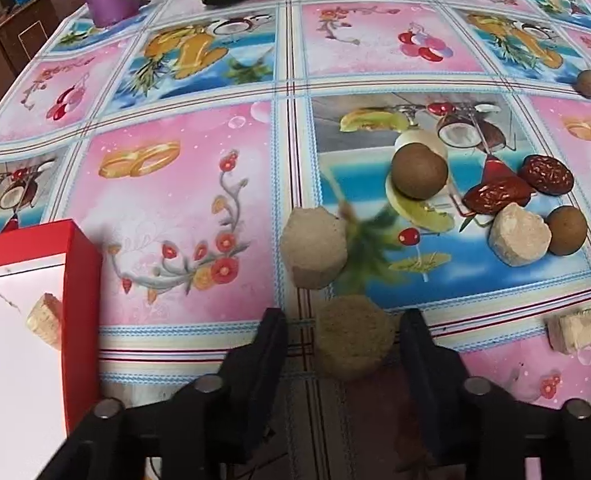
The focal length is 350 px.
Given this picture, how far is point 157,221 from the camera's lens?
0.160 meters

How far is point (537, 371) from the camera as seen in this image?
0.106 meters

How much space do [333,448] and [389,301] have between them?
5.9cm

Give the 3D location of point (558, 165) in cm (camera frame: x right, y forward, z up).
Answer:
(13.0, 13.7, 3.7)

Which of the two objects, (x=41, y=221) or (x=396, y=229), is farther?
(x=41, y=221)

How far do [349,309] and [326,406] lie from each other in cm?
3.6

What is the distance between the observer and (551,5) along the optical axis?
0.928 feet

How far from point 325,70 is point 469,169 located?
0.112 metres

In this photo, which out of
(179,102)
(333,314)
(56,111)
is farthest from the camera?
(56,111)

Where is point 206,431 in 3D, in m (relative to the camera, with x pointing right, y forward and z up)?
(-0.021, 0.068, -0.042)

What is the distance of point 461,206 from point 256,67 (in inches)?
6.34

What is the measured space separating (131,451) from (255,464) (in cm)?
5.4

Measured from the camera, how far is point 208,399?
7.6 centimetres

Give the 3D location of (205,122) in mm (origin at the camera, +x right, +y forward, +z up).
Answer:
(-54, 192, 67)

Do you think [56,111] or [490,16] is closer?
[56,111]

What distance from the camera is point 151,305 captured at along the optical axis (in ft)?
0.457

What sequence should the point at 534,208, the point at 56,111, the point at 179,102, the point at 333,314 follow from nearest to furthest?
the point at 333,314 < the point at 534,208 < the point at 179,102 < the point at 56,111

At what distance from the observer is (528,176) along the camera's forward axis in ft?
0.475

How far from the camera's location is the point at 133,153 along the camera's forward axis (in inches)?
7.35

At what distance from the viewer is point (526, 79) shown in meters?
0.195

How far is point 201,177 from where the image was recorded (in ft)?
0.559

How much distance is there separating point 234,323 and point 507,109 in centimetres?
19.6

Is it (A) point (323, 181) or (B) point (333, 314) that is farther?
(A) point (323, 181)
